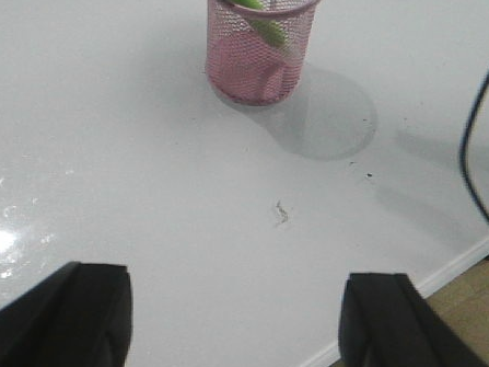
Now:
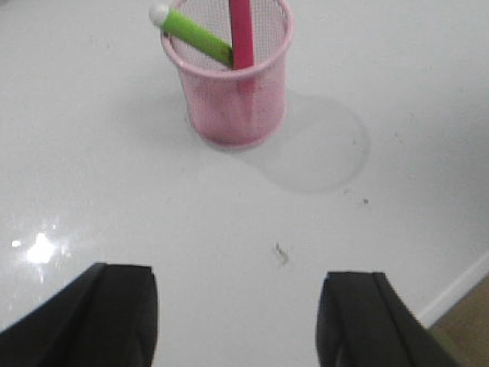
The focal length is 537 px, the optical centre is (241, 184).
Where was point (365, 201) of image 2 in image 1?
[369, 174]
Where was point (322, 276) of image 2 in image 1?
[318, 237]
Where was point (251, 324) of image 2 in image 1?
[241, 271]
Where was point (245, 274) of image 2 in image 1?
[242, 224]
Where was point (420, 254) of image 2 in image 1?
[417, 231]
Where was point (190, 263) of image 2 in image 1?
[188, 205]
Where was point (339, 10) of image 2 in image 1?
[363, 0]
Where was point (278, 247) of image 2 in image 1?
[279, 205]
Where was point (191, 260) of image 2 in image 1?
[190, 202]
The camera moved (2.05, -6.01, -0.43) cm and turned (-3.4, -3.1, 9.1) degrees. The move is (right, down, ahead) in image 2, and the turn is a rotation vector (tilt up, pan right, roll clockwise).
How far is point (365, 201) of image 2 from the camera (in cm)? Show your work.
Same point in image 1: (369, 174)
Lens distortion: small
With the camera's turn undone = (369, 174) rotated by (3.4, 3.1, -9.1) degrees = (395, 119)
Disparity in y = 119 − 201 = -82 px
Pixels from centre = 119 − 184 = -65 px
Depth = (focal length × move down − pixels from centre × move ahead) ÷ disparity = (537 × (-6.01) − (-65) × (-0.43)) ÷ (-82) = (-3227.37 − 27.95) ÷ (-82) = -3255.32 ÷ (-82) = 39.7 cm
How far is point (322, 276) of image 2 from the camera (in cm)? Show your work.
Same point in image 1: (318, 237)
Lens distortion: small
With the camera's turn undone = (318, 237) rotated by (3.4, 3.1, -9.1) degrees = (352, 190)
Disparity in y = 190 − 276 = -86 px
Pixels from centre = 190 − 184 = 6 px
Depth = (focal length × move down − pixels from centre × move ahead) ÷ disparity = (537 × (-6.01) − 6 × (-0.43)) ÷ (-86) = (-3227.37 − (-2.58)) ÷ (-86) = -3224.79 ÷ (-86) = 37.5 cm
